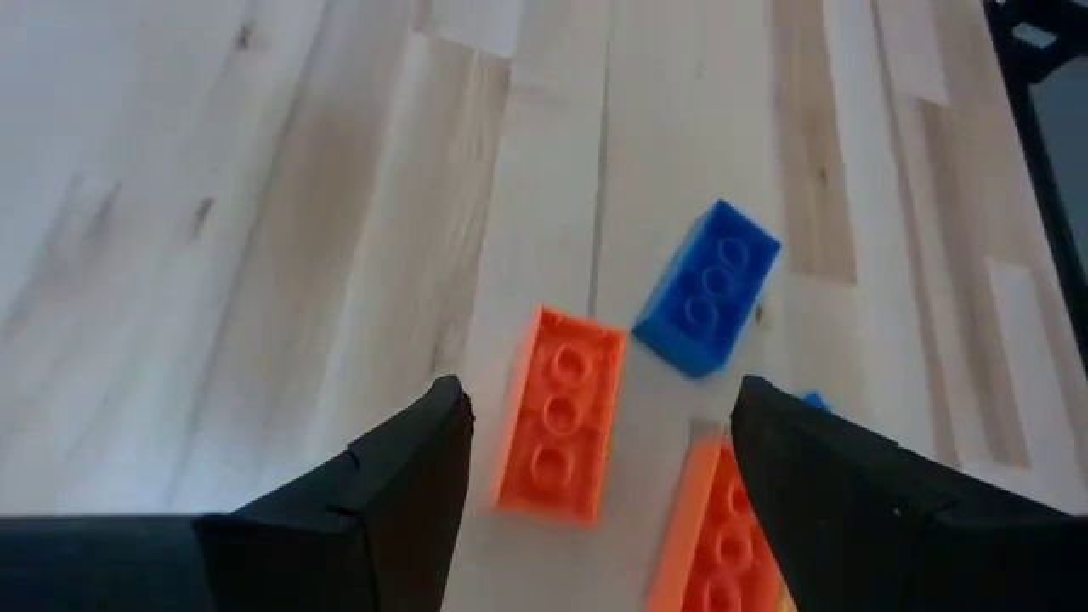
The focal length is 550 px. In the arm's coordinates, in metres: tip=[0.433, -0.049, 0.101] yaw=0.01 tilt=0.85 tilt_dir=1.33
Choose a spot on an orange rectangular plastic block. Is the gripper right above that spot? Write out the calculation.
Orange rectangular plastic block: pixel (558, 410)
Going straight down, the gripper lands at: (525, 468)
Error right in the picture ≈ 0.010 m
Error up in the picture ≈ 0.018 m
Picture right, in the arm's axes = (cos(yaw), sin(yaw)) = (cos(0.01), sin(0.01)) = (1.000, 0.010)
Picture up, in the arm's axes = (-sin(yaw), cos(yaw)) = (-0.010, 1.000)
Move = error right × picture right + error up × picture up = 0.010 × (1.000, 0.010) + 0.018 × (-0.010, 1.000) = (0.010, 0.018) m
Goal = tip + move = (0.433, -0.049) + (0.010, 0.018) = (0.443, -0.031) m
Distance to move = √(0.010² + 0.018²) = 0.021 m
Lined up (within 0.02 m)? 0.021 ≥ 0.02, so no
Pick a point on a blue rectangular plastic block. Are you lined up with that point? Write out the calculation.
Blue rectangular plastic block: pixel (709, 284)
Going straight down, the gripper lands at: (525, 468)
Error right in the picture ≈ 0.071 m
Error up in the picture ≈ 0.071 m
Picture right, in the arm's axes = (cos(yaw), sin(yaw)) = (cos(0.01), sin(0.01)) = (1.000, 0.010)
Picture up, in the arm's axes = (-sin(yaw), cos(yaw)) = (-0.010, 1.000)
Move = error right × picture right + error up × picture up = 0.071 × (1.000, 0.010) + 0.071 × (-0.010, 1.000) = (0.070, 0.072) m
Goal = tip + move = (0.433, -0.049) + (0.070, 0.072) = (0.503, 0.023) m
Distance to move = √(0.070² + 0.072²) = 0.100 m
Lined up (within 0.02 m)? 0.100 ≥ 0.02, so no
